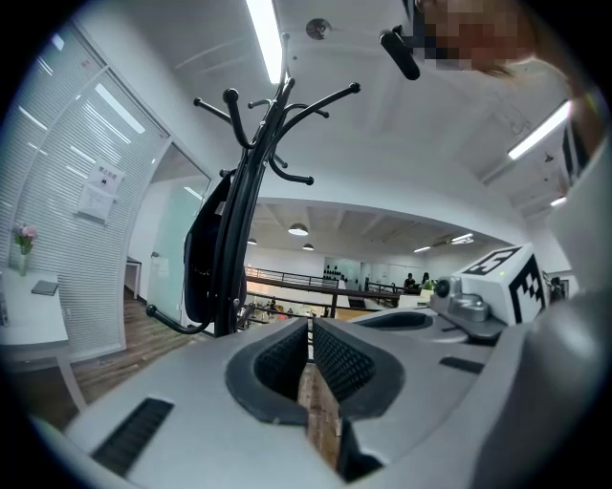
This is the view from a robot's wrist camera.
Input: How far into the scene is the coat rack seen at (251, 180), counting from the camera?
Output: It's roughly 234mm from the lens.
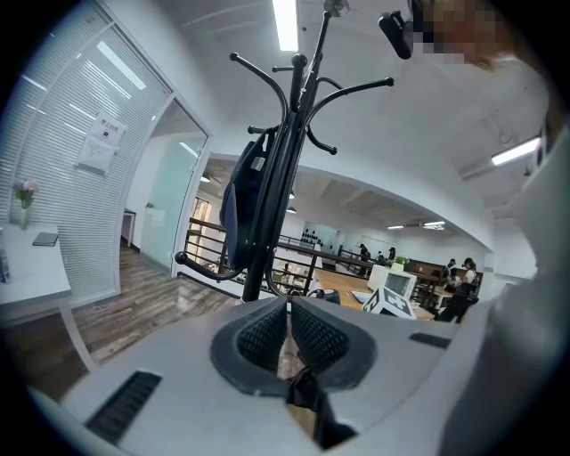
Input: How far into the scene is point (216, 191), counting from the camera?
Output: It's roughly 3707mm from the lens.
